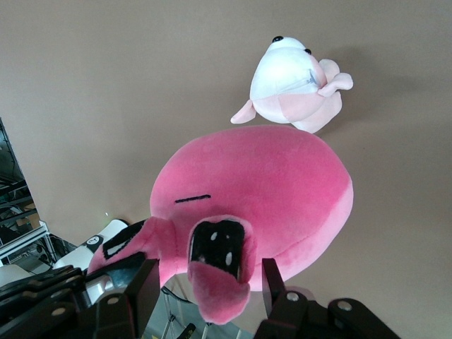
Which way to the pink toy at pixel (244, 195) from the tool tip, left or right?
right

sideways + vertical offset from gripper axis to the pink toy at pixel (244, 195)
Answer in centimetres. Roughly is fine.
2 centimetres to the right, then 4 centimetres up

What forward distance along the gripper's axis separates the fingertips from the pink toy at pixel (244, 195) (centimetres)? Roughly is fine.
3 centimetres

